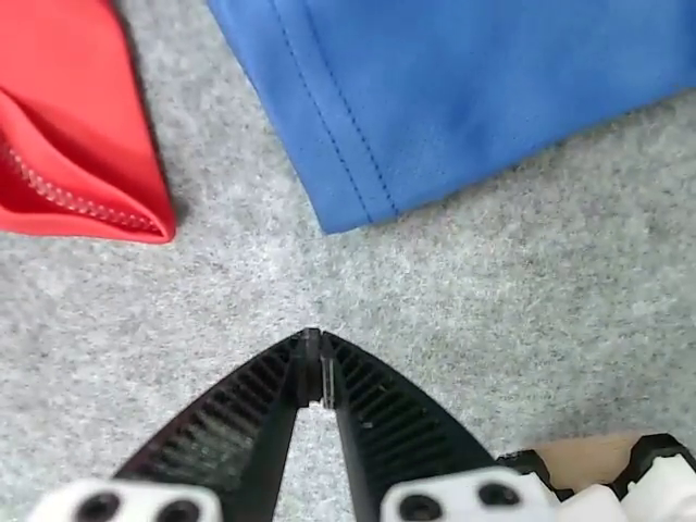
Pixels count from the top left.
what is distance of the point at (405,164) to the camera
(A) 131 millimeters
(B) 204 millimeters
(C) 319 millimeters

(A)

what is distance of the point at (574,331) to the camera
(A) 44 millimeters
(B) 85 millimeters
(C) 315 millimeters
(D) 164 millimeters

(D)

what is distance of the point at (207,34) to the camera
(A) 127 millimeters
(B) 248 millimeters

(A)

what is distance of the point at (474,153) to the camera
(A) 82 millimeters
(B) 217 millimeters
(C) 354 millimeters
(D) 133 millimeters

(D)

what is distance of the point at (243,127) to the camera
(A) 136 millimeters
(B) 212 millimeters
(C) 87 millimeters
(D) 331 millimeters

(A)

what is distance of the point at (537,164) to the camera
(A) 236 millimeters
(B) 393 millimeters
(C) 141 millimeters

(C)

